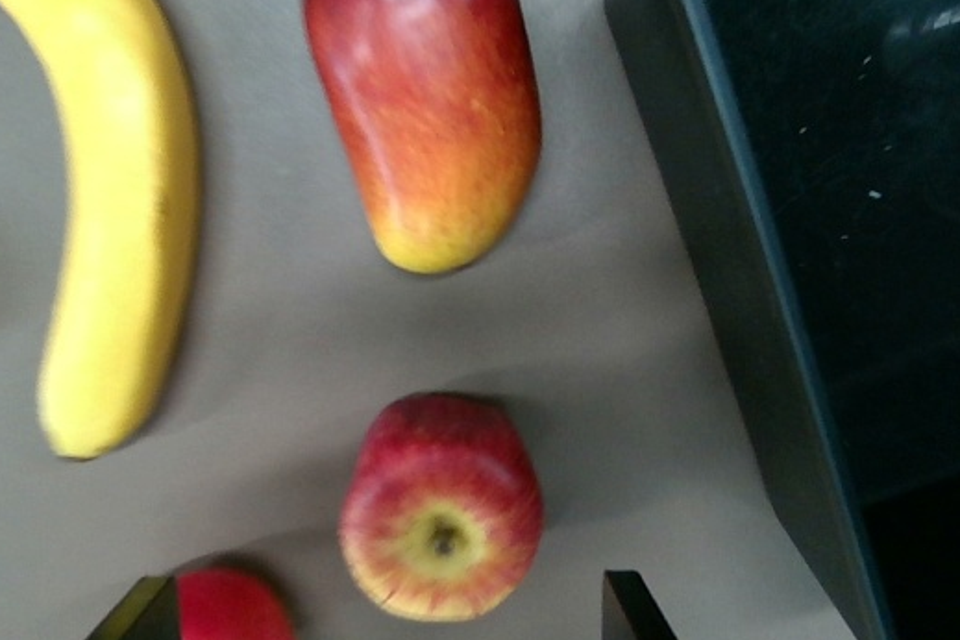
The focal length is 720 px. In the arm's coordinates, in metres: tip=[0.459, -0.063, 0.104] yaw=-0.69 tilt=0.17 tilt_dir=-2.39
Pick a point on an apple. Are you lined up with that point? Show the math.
Apple: pixel (443, 504)
Where the gripper would land: (410, 475)
Error right in the image ≈ 0.010 m
Error up in the image ≈ -0.009 m
Image right, in the arm's axes = (cos(yaw), sin(yaw)) = (cos(-0.69), sin(-0.69)) = (0.771, -0.637)
Image up, in the arm's axes = (-sin(yaw), cos(yaw)) = (0.637, 0.771)
Move = error right * image right + error up * image up = 0.010 * (0.771, -0.637) + (-0.009) * (0.637, 0.771) = (0.002, -0.013) m
New position = tip + move = (0.459, -0.063) + (0.002, -0.013) = (0.461, -0.076) m
Distance to move = sqrt(0.002^2 + (-0.013)^2) = 0.013 m
Lined up (within 0.02 m)? 0.013 < 0.02, so yes
